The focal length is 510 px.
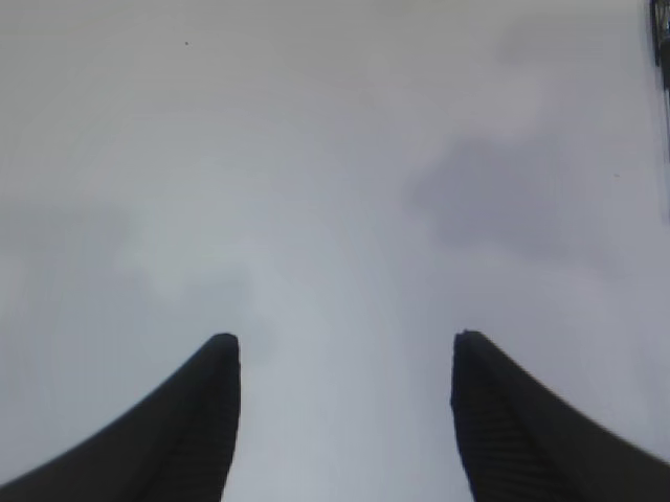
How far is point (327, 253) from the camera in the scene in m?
0.33

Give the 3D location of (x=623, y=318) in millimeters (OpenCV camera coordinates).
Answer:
(164, 48, 296)

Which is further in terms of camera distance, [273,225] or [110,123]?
[110,123]

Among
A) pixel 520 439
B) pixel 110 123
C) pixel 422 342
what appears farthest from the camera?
pixel 110 123

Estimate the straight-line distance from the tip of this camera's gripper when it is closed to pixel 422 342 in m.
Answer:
0.20

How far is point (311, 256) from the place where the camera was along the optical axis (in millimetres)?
328

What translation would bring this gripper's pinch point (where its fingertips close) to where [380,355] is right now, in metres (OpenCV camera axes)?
(0.025, 0.041, 0.190)

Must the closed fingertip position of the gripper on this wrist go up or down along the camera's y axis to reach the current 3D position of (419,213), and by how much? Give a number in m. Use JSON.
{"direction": "up", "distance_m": 0.044}

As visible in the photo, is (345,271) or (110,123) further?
(110,123)

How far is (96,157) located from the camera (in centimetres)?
36.2

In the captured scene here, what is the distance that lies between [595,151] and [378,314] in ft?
0.54

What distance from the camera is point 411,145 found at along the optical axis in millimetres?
332

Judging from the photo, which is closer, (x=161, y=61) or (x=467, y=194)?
(x=467, y=194)

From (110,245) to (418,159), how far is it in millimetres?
213

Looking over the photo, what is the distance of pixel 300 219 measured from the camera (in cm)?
33.3

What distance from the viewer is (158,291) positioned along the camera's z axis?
0.34 metres

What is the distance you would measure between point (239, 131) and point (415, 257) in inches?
5.77

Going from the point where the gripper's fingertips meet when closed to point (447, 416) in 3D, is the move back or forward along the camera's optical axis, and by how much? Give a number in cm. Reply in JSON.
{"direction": "forward", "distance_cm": 17.9}

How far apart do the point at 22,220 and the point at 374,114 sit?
253 mm

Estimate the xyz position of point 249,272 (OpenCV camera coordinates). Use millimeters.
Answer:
(-55, 25, 331)

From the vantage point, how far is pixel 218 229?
340 mm

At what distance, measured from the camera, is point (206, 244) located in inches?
13.35

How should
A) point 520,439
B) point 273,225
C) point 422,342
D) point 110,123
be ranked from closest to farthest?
1. point 520,439
2. point 422,342
3. point 273,225
4. point 110,123

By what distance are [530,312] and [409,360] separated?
2.99 inches

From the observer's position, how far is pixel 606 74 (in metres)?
0.32

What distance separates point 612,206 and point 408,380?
159 mm

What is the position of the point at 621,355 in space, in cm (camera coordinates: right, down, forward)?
(16.1, 6.8, 29.3)
